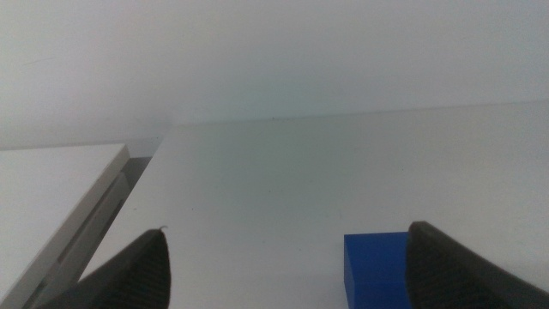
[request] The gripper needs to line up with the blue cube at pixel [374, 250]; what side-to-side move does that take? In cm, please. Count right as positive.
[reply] 7.1
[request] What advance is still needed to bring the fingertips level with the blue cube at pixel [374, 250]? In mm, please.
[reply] 145
